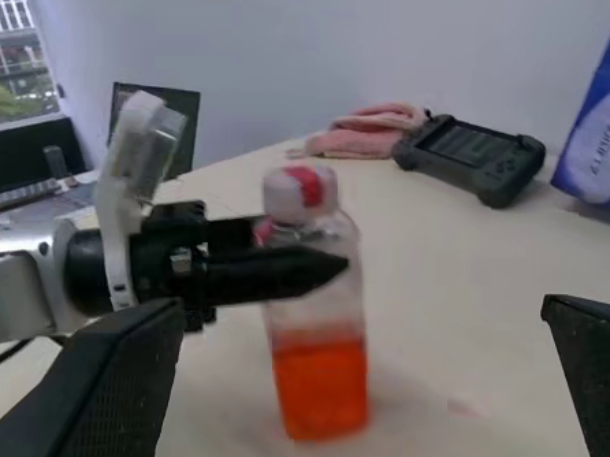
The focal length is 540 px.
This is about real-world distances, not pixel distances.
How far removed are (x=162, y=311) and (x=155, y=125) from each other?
156 millimetres

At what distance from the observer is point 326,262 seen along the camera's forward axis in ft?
0.831

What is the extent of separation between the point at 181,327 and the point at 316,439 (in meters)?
0.246

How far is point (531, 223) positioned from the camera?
1.799 ft

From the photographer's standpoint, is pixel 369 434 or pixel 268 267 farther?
pixel 369 434

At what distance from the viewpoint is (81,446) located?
62mm

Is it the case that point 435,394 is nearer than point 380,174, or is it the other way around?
point 435,394

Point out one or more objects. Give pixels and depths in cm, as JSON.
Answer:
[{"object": "translucent orange-red drink", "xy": [322, 383], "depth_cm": 29.4}]

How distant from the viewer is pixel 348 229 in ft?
0.874

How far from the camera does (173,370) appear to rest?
9.5 cm

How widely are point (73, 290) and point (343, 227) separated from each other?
5.24 inches

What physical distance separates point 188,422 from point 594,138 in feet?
1.464

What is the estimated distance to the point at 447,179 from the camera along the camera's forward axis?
26.12 inches

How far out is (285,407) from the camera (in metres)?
0.307

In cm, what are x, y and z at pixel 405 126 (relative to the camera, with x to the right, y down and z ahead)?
(15.1, -15.2, 82.0)

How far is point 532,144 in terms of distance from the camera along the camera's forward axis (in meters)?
0.590

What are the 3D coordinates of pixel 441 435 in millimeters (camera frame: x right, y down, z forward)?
(81, 123, 312)

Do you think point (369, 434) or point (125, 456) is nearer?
point (125, 456)
